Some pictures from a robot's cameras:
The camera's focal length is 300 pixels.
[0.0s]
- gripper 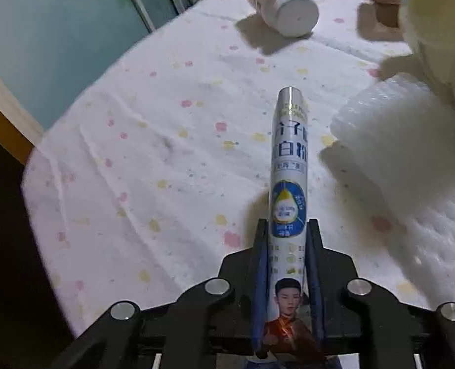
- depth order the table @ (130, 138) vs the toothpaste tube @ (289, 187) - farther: The table
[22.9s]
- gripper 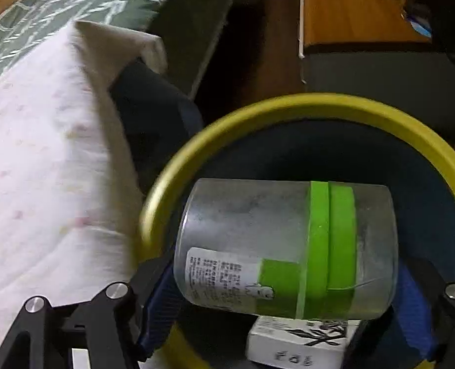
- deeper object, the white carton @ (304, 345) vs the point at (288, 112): The point at (288, 112)
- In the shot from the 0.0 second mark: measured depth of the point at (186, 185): 0.193 m
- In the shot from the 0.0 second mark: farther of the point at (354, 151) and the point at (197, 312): The point at (354, 151)
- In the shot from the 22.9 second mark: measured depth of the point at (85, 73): 0.264 m
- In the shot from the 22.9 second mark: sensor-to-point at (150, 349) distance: 0.072 m
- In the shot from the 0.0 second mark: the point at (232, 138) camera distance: 0.200 m
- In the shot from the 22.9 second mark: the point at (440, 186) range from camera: 0.177 m
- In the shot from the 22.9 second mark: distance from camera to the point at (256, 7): 1.779 m
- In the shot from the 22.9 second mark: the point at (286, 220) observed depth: 0.093 m
